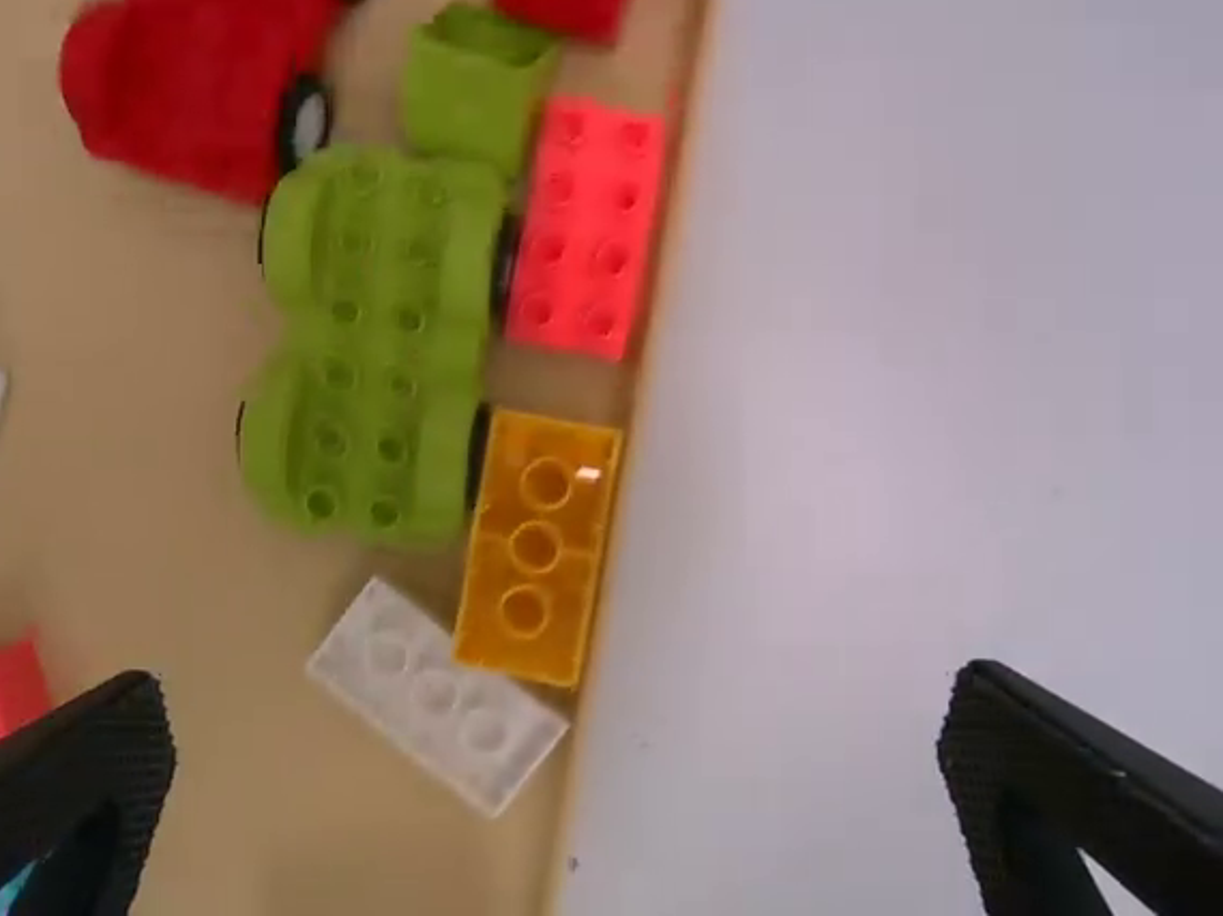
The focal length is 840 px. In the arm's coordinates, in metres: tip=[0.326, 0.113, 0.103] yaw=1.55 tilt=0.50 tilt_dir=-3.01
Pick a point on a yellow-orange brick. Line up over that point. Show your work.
Yellow-orange brick: pixel (537, 541)
Going straight down, the gripper lands at: (597, 569)
Error right in the image: about -0.014 m
Error up in the image: about 0.008 m
Image right, in the arm's axes = (cos(yaw), sin(yaw)) = (cos(1.55), sin(1.55)) = (0.021, 1.000)
Image up, in the arm's axes = (-sin(yaw), cos(yaw)) = (-1.000, 0.021)
Move = error right * image right + error up * image up = -0.014 * (0.021, 1.000) + 0.008 * (-1.000, 0.021) = (-0.008, -0.014) m
New position = tip + move = (0.326, 0.113) + (-0.008, -0.014) = (0.318, 0.099) m
Distance to move = sqrt((-0.008)^2 + (-0.014)^2) = 0.016 m
Lined up to begin with (within 0.02 m)? 0.016 < 0.02, so yes
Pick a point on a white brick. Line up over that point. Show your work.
White brick: pixel (434, 691)
Going straight down, the gripper lands at: (597, 569)
Error right in the image: about -0.043 m
Error up in the image: about -0.033 m
Image right, in the arm's axes = (cos(yaw), sin(yaw)) = (cos(1.55), sin(1.55)) = (0.021, 1.000)
Image up, in the arm's axes = (-sin(yaw), cos(yaw)) = (-1.000, 0.021)
Move = error right * image right + error up * image up = -0.043 * (0.021, 1.000) + (-0.033) * (-1.000, 0.021) = (0.032, -0.044) m
New position = tip + move = (0.326, 0.113) + (0.032, -0.044) = (0.358, 0.069) m
Distance to move = sqrt(0.032^2 + (-0.044)^2) = 0.054 m
Lined up to begin with (within 0.02 m)? 0.054 >= 0.02, so no
